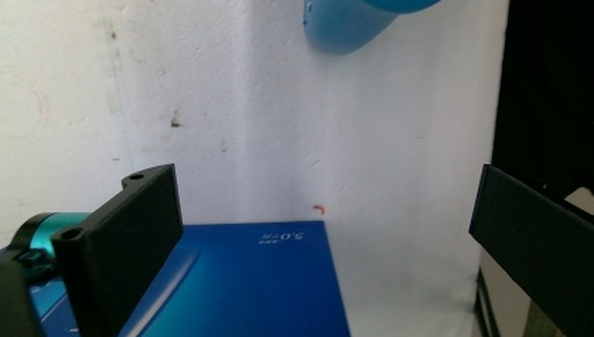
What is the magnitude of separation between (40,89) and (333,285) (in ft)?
0.841

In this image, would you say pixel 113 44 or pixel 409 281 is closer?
pixel 113 44

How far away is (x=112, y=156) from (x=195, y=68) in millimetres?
98

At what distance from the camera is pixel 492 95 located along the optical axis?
0.791 feet

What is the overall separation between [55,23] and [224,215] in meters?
0.188

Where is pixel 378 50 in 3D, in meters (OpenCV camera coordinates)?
(0.061, -0.089, 0.230)

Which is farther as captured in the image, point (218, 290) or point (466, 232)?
point (466, 232)

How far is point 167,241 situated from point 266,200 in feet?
0.540

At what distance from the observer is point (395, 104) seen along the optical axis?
9.45 inches

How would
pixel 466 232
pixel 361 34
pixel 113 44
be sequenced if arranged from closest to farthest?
1. pixel 361 34
2. pixel 113 44
3. pixel 466 232

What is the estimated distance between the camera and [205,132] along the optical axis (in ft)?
0.790

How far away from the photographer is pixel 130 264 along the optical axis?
72 mm

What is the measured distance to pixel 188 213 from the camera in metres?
0.255

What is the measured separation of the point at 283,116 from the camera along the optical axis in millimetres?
239

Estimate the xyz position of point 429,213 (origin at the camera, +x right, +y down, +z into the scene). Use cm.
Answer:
(11.3, 3.8, 26.2)

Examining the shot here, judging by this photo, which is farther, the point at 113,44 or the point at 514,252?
the point at 113,44

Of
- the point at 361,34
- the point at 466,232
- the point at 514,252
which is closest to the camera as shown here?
the point at 514,252

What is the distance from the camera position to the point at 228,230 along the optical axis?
0.247 meters

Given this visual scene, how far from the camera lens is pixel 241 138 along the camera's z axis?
0.795 ft

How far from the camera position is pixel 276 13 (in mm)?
222

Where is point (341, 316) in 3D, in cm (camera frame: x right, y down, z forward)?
(2.2, 7.4, 15.3)

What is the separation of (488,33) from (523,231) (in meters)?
0.212

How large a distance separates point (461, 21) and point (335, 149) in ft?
0.438
